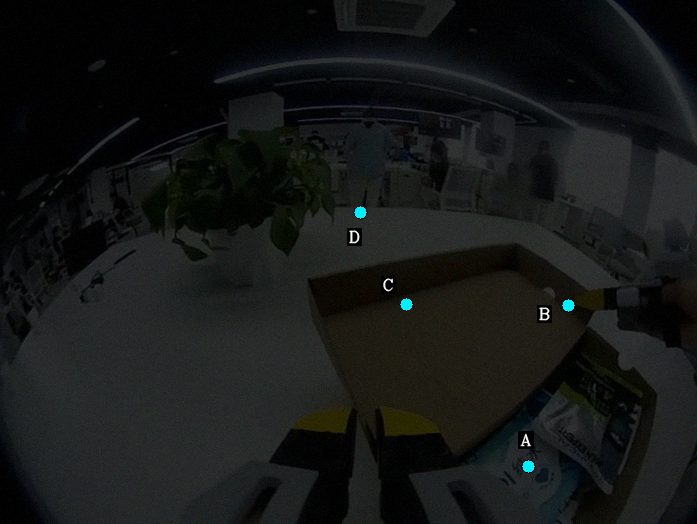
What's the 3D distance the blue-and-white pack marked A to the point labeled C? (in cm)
19.3 cm.
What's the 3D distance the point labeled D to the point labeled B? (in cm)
74.9 cm.
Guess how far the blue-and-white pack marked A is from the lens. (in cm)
10.2 cm.
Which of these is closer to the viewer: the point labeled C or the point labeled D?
The point labeled C.
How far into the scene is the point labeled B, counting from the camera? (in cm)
20.7 cm.
